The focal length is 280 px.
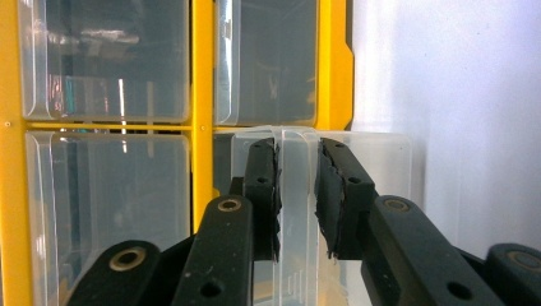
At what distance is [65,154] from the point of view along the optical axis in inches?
5.78

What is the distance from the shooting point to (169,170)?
17.3 centimetres

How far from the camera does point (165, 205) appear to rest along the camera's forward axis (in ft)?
0.57

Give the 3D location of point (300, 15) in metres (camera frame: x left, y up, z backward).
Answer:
(-0.022, 0.100, -0.201)

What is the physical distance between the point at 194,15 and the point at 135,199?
11.7cm

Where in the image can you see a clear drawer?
(373, 149)

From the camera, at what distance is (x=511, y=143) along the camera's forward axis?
123 millimetres

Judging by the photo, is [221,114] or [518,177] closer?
[518,177]

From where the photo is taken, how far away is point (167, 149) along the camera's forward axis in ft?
0.56

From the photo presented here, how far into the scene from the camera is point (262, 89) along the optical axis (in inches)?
7.56

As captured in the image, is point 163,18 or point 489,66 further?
point 163,18

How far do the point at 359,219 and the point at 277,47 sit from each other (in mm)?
153

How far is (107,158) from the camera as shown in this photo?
158mm

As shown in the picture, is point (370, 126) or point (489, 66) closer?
point (489, 66)

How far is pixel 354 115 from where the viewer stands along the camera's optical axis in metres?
0.21

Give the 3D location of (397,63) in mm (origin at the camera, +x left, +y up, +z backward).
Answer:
(-81, 57, -175)

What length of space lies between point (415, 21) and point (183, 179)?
0.17 meters

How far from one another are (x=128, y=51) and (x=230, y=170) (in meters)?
0.09
